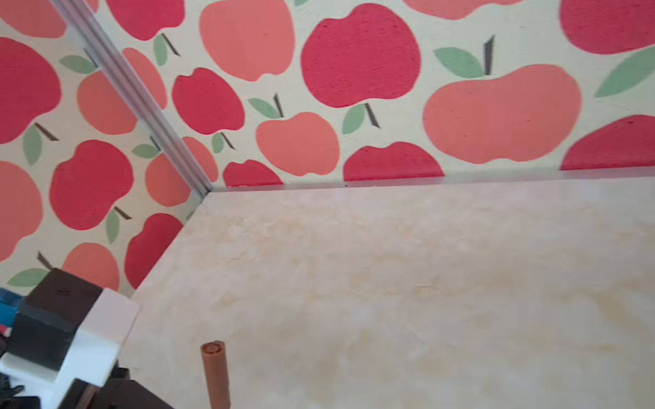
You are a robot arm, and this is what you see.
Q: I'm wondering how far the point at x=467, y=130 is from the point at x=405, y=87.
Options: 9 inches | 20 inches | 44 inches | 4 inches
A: 4 inches
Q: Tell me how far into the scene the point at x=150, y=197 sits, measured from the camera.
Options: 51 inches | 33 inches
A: 33 inches
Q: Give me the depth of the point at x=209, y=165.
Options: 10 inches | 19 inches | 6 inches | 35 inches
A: 35 inches
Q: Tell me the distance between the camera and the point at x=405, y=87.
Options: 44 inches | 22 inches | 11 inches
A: 22 inches
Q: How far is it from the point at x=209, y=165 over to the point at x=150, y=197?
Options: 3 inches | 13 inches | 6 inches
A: 6 inches
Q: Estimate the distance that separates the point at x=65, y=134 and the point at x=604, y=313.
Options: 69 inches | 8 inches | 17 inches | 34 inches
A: 34 inches
